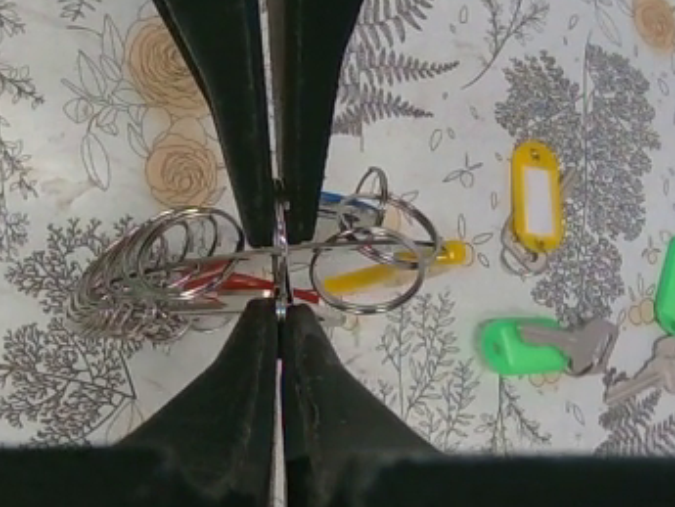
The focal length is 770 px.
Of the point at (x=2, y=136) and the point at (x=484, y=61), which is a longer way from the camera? point at (x=484, y=61)
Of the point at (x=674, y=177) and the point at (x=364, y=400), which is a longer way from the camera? point at (x=674, y=177)
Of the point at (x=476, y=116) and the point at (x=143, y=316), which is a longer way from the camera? point at (x=476, y=116)
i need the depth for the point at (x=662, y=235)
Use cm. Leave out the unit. 35.5
